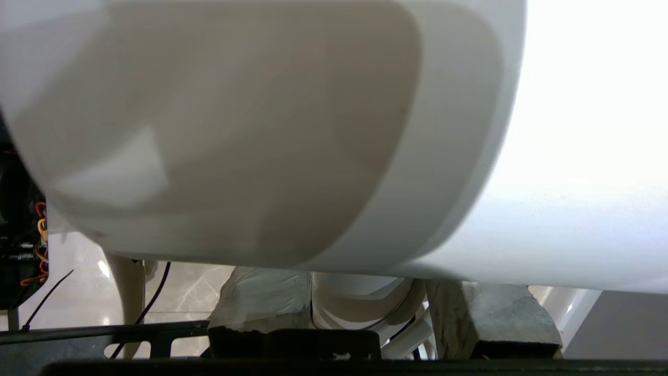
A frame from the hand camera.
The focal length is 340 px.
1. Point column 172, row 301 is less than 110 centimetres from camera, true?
Yes.
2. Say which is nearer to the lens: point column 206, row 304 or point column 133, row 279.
That would be point column 133, row 279.
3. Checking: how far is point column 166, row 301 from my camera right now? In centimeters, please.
The camera is 87.4 centimetres from point column 166, row 301.
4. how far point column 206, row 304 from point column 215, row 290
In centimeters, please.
~4.4 centimetres
